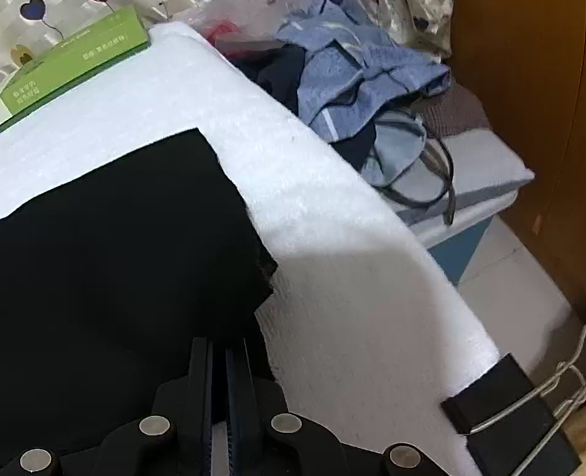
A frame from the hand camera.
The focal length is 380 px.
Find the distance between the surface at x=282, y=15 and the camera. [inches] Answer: That's 21.5 inches.
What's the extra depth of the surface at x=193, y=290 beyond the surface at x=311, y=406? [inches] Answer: Estimated 1.1 inches.
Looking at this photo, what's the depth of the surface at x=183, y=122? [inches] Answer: Around 9.5 inches.
